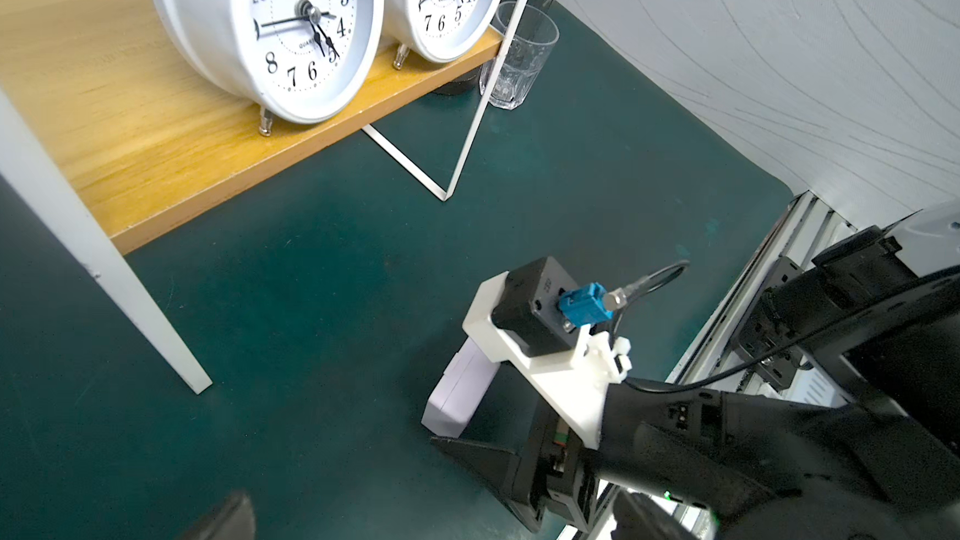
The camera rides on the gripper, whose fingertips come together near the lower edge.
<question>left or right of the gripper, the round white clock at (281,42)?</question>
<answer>left</answer>
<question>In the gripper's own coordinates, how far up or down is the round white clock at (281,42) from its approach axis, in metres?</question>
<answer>up 0.110 metres</answer>
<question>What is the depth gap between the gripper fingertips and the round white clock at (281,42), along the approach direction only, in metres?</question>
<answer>0.118 metres</answer>
